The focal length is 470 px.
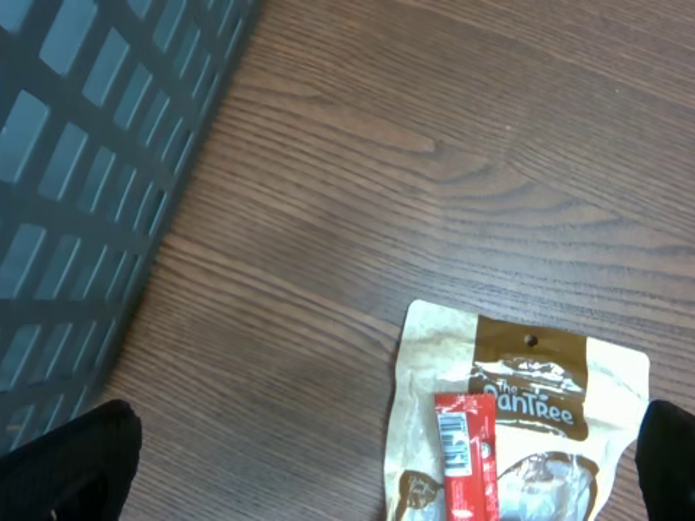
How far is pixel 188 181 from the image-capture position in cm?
30.6

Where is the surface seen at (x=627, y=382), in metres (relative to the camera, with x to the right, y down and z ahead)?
(0.172, 0.075, 0.275)

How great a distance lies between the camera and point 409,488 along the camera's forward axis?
0.273 meters

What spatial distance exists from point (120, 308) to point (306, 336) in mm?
106

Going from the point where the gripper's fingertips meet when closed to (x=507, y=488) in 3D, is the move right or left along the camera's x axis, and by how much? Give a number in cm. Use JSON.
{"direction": "right", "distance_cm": 8.4}

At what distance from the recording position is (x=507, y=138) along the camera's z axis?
0.306 m

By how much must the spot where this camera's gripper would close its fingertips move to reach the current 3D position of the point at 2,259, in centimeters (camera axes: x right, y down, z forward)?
(-11.9, -3.4, 6.7)

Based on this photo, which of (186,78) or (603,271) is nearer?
(186,78)

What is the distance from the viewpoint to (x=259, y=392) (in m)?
0.292

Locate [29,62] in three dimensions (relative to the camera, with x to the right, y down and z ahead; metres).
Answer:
(-0.092, -0.058, 0.143)

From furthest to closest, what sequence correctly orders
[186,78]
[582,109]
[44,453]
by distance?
[582,109] → [186,78] → [44,453]

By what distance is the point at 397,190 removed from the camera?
0.304 meters

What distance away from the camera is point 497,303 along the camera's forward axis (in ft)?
0.959

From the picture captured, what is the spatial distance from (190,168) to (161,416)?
0.502 feet

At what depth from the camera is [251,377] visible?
0.964ft

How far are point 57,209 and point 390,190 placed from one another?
18.5 centimetres

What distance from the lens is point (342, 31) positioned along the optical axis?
0.320 meters

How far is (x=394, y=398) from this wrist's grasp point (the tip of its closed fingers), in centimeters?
19.7

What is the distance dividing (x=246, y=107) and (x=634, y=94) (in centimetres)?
26.3

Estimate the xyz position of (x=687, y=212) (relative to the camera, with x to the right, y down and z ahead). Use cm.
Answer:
(22.6, -3.2, 29.5)

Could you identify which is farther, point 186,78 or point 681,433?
point 186,78

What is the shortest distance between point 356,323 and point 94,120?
17.6 cm

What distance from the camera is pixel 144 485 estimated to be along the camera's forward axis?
0.950 feet

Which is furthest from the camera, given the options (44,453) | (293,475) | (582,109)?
(582,109)

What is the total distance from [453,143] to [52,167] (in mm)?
225

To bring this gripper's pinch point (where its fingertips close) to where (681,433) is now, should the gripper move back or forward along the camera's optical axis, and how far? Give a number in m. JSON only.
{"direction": "back", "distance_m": 0.021}
